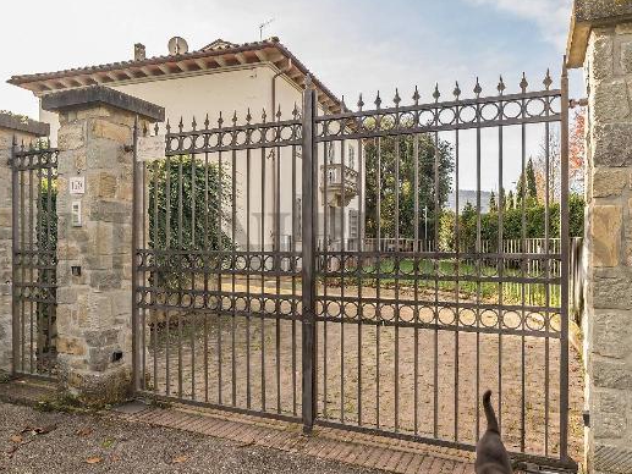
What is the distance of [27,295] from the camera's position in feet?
18.7

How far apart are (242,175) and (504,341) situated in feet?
28.0

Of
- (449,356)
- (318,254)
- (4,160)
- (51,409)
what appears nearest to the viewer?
(318,254)

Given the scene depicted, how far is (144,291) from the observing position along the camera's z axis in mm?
4846

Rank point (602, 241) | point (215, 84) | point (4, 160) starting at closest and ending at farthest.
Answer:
point (602, 241), point (4, 160), point (215, 84)

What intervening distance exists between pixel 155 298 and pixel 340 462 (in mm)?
2426

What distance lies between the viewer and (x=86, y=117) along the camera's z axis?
4.68 metres

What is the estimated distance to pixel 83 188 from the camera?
4673 mm

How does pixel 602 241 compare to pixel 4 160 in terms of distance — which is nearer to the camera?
pixel 602 241

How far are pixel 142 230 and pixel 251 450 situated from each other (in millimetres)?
2725

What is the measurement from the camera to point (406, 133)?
3.48 m

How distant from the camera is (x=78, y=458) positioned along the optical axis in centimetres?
359

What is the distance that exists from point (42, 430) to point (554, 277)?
4.37 meters

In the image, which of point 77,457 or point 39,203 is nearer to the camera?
point 77,457

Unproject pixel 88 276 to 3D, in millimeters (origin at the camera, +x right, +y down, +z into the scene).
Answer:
(-2194, 387, 4624)

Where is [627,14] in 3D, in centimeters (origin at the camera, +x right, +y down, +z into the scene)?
(178, -127, 259)

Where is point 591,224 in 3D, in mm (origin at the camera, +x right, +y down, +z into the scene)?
(1667, -78, 2733)

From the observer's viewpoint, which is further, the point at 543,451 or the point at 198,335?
the point at 198,335

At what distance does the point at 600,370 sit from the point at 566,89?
184cm

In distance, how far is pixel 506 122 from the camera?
10.6 feet

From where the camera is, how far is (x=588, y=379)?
2831 mm

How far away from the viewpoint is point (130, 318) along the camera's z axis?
491 cm

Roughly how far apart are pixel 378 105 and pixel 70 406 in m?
4.07
